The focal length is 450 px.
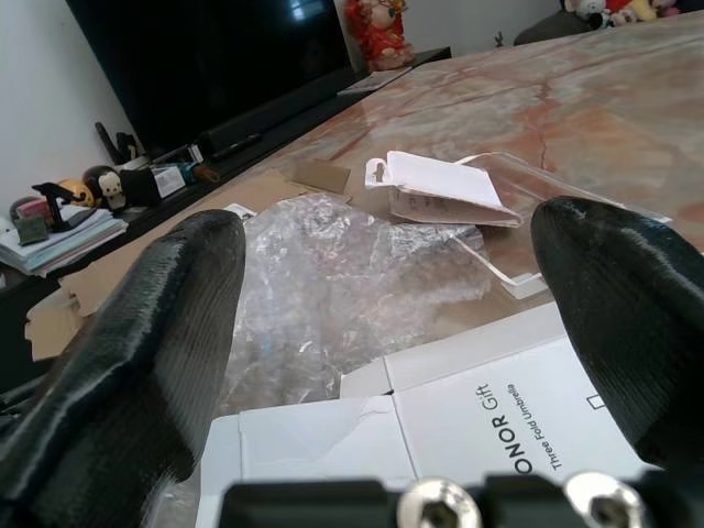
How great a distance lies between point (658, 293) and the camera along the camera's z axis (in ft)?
0.20

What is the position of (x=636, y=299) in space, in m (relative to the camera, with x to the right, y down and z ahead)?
(0.042, 0.006, 0.066)

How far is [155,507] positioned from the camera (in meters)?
0.06

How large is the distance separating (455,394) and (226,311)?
0.10m

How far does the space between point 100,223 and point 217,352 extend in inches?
38.65

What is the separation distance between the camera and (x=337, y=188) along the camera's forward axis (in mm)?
431

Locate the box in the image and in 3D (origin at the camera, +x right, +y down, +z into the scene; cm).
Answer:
[462,413], at (3.7, 5.1, 15.1)

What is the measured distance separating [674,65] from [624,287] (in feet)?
1.83

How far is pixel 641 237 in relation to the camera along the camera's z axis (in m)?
0.07

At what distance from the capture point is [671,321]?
0.06 m

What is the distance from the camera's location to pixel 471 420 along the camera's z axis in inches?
5.82

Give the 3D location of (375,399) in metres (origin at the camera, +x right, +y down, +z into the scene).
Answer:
(0.008, 0.050, 0.163)

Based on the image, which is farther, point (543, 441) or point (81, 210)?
point (81, 210)

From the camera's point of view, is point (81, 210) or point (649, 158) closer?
point (649, 158)

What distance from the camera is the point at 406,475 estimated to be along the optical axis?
0.14 metres

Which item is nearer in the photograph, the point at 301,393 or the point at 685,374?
the point at 685,374

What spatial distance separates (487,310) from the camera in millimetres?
218
